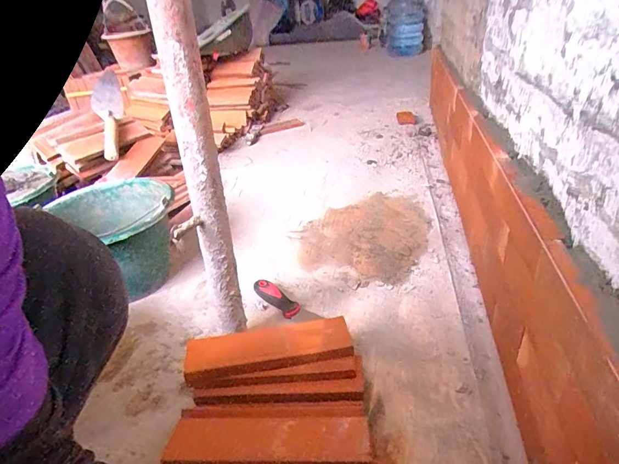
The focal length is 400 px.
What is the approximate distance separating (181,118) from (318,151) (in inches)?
42.29

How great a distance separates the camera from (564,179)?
448 millimetres

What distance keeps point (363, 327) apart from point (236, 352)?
22.5 cm

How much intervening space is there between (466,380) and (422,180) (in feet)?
2.222

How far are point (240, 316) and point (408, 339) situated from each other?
26.9 cm

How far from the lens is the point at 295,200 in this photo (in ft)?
3.779

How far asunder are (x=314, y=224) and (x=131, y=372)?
519 millimetres

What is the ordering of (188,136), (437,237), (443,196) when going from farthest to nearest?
1. (443,196)
2. (437,237)
3. (188,136)

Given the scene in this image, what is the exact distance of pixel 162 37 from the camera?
404mm

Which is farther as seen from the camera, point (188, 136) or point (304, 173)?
point (304, 173)

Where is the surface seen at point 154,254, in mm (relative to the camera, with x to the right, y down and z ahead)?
(-329, 47, 846)

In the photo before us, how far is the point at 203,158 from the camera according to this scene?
0.474m

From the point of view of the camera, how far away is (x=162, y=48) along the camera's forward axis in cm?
41.2

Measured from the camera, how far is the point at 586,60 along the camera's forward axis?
410 mm

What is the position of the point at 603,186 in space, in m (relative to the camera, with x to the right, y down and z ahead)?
(0.272, -0.042, 0.369)

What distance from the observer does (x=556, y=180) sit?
468mm

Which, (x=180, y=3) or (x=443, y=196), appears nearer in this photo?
(x=180, y=3)

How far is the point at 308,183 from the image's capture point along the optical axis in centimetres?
126.9

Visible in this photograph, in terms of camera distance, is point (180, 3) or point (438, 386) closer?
point (180, 3)

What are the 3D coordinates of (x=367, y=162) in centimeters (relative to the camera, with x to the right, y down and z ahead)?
(19.0, -22.9, 130.5)

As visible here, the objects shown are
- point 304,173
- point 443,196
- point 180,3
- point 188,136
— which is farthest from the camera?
point 304,173

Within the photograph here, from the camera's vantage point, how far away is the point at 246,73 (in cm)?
178.5

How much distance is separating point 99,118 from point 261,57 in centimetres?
109.4
